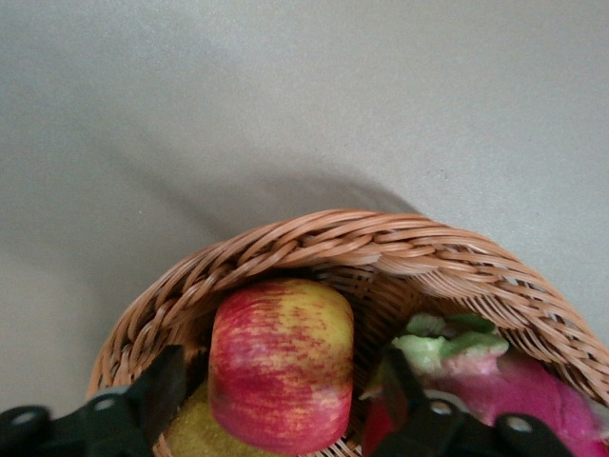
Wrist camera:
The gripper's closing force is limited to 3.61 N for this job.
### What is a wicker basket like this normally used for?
It is normally used for holding or carrying things such as food.

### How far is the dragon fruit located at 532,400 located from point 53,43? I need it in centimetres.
26.6 cm

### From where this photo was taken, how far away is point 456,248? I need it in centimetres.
14.6 cm

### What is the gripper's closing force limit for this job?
The closing force limit is 3.61 N.

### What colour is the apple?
The apple is red with yellow streaks.

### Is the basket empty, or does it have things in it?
It has things in it.

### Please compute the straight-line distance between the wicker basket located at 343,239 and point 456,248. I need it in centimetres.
4.6 cm

